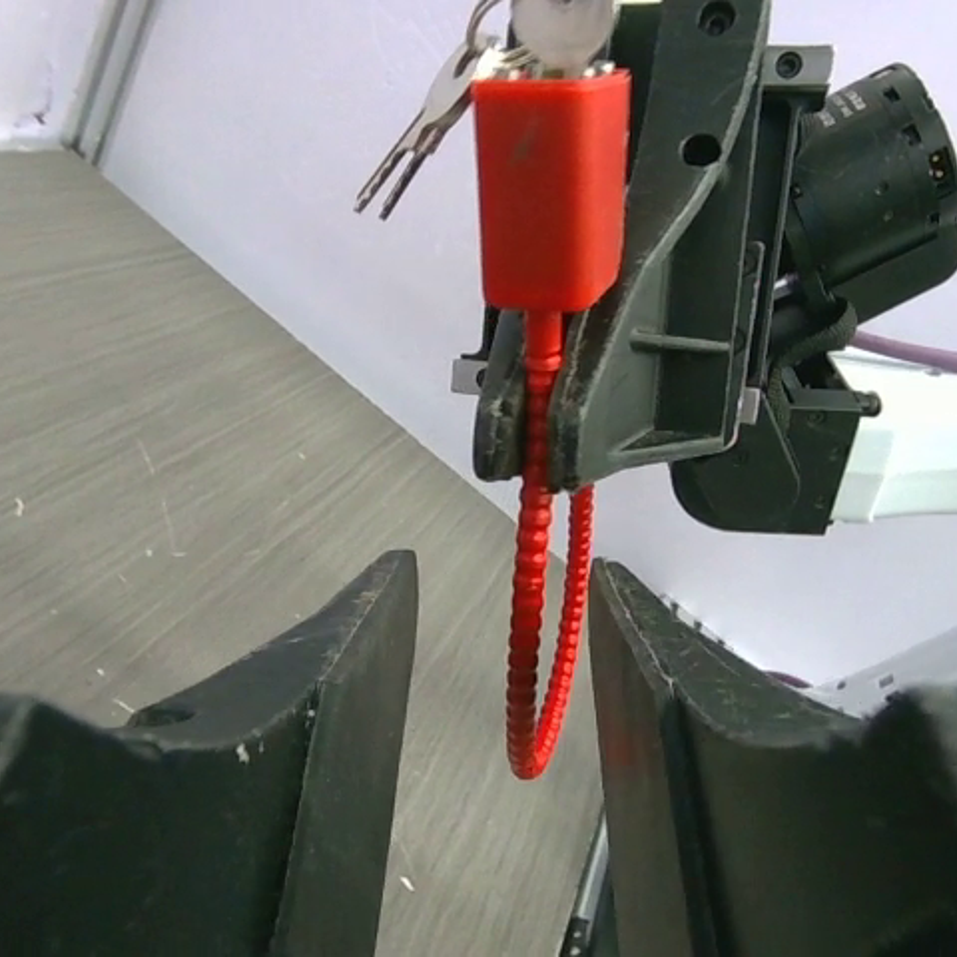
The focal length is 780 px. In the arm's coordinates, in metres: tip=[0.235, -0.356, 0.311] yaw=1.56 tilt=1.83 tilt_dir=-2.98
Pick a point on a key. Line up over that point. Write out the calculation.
Key: at (481, 58)
Spot straight below the gripper: (498, 570)
Gap right in the image ≈ -0.048 m
Gap up in the image ≈ 0.006 m
Image right, in the arm's axes = (cos(yaw), sin(yaw)) = (cos(1.56), sin(1.56)) = (0.011, 1.000)
Image up, in the arm's axes = (-sin(yaw), cos(yaw)) = (-1.000, 0.011)
Move = gap right × image right + gap up × image up = -0.048 × (0.011, 1.000) + 0.006 × (-1.000, 0.011) = (-0.007, -0.048) m
Goal = tip + move = (0.235, -0.356) + (-0.007, -0.048) = (0.228, -0.404) m
Length of the move = √((-0.007)² + (-0.048)²) = 0.049 m
Lined up to begin with (within 0.02 m)? 0.049 ≥ 0.02, so no
